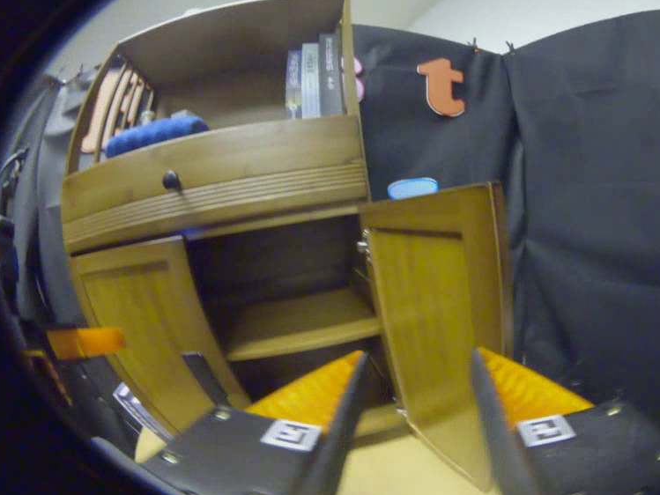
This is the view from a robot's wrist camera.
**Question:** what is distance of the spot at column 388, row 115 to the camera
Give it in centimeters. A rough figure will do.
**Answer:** That's 88 centimeters.

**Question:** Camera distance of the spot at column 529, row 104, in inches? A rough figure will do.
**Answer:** Roughly 31 inches.

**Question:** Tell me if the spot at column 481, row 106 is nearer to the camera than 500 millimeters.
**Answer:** No.

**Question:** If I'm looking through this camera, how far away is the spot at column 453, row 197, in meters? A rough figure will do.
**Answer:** About 0.17 meters.

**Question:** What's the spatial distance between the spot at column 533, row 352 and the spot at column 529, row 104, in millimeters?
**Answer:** Straight line: 1219 millimeters.

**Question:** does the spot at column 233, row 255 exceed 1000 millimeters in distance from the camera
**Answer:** No.

